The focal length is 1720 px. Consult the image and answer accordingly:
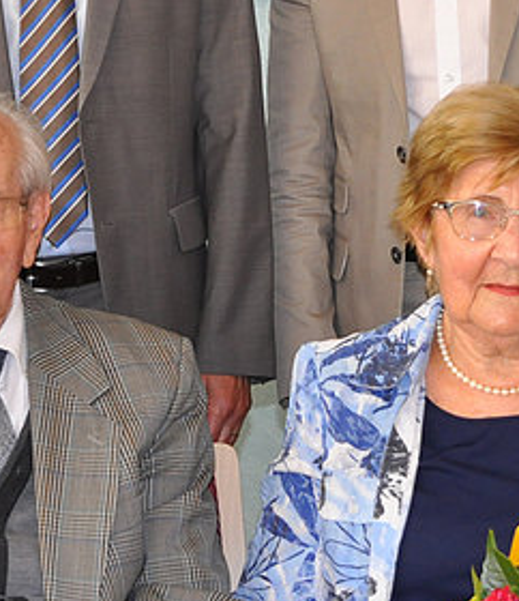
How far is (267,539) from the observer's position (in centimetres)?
237

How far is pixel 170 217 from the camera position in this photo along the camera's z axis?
2948 mm

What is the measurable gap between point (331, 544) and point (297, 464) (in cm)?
12

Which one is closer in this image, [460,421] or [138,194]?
[460,421]

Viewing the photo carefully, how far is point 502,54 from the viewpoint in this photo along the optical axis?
114 inches

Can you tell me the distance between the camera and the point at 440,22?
2976 mm

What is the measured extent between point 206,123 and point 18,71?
36cm

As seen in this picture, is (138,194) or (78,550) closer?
(78,550)

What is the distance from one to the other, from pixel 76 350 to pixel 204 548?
1.05ft

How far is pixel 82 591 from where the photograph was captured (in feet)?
7.21

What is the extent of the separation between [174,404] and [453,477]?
389mm

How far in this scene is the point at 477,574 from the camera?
225cm

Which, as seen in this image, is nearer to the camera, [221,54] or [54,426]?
[54,426]

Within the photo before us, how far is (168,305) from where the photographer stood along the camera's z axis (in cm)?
296

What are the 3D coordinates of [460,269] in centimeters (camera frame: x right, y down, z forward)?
(27, -4, 237)

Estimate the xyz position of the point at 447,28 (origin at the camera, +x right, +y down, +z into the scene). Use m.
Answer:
(0.32, -0.47, 2.97)

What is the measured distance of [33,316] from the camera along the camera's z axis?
7.94 ft

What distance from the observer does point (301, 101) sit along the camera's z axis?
3.07 metres

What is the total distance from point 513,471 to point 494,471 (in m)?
0.03

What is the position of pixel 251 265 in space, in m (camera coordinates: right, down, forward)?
(-0.01, -0.06, 3.03)

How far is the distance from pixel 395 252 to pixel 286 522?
0.76m
